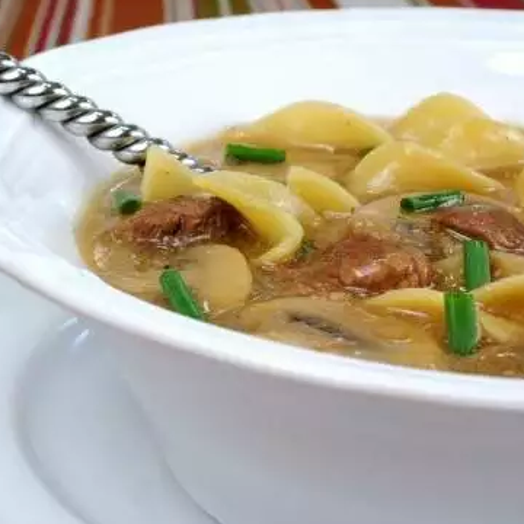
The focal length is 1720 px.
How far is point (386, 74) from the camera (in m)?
0.465
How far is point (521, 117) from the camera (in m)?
0.463
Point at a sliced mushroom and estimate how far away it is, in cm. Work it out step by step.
Location: (342, 329)
Endpoints: (240, 312), (440, 350)
Size in the image = sqrt((440 - 240)^2 + (350 - 312)^2) = 204 px
Actual size ≈ 3.9 cm
Distance from the camera = focal length * actual size / size in the image = 1720 * 3.9 / 204 = 32.9 cm
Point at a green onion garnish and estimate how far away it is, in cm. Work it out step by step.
Location: (431, 201)
Endpoints: (401, 205), (463, 195)
Size in the image = sqrt((463 - 401)^2 + (205 - 195)^2) = 63 px
Actual size ≈ 1.4 cm
Distance from the camera = focal length * actual size / size in the image = 1720 * 1.4 / 63 = 38.2 cm
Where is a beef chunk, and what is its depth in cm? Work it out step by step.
Location: (358, 267)
Endpoints: (278, 274), (430, 262)
Size in the image = sqrt((430 - 278)^2 + (274 - 262)^2) = 152 px
Actual size ≈ 3.1 cm
Distance from the camera = focal length * actual size / size in the image = 1720 * 3.1 / 152 = 35.1 cm
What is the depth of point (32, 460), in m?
0.351
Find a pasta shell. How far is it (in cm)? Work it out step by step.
Location: (414, 173)
Endpoints: (348, 173), (505, 188)
Size in the image = sqrt((505 - 348)^2 + (188 - 173)^2) = 158 px
Actual size ≈ 3.7 cm
Distance from the camera = focal length * actual size / size in the image = 1720 * 3.7 / 158 = 40.3 cm
